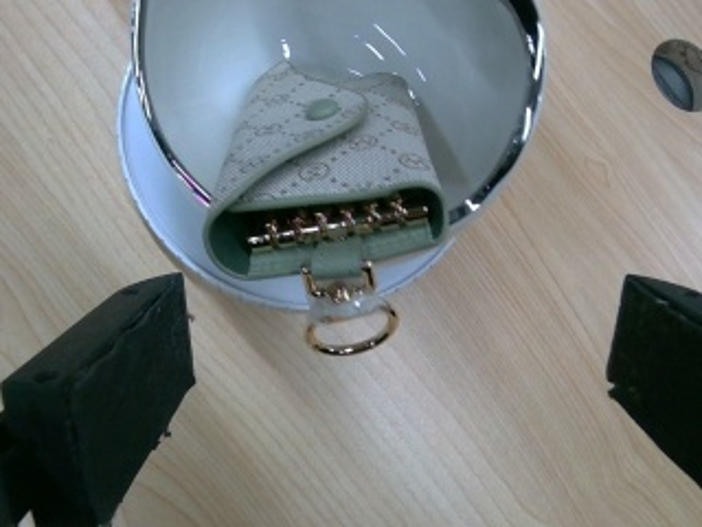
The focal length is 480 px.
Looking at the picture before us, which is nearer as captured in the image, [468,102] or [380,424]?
[468,102]

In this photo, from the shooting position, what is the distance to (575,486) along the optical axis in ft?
0.750

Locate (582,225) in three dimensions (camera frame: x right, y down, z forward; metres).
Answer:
(0.126, -0.021, 0.257)

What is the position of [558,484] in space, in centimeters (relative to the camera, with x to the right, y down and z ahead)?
(10.0, 10.7, 22.7)

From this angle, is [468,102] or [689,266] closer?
[468,102]

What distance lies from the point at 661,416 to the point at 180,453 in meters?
0.177

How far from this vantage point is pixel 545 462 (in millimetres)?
227

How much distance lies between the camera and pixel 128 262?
0.676ft

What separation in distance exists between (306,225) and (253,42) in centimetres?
9.0

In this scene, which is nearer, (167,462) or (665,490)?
(167,462)

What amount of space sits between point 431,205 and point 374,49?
0.269 feet

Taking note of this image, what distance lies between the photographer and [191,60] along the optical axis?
160mm

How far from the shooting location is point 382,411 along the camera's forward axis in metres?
0.216

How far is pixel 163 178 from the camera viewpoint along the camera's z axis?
202 mm

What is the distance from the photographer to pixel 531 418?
0.755 feet

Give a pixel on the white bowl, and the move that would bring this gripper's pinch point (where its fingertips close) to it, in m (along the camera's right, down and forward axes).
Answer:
(507, 132), offset (0.035, -0.047, 0.026)

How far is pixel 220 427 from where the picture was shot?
0.660 ft

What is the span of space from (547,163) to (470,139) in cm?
13.4
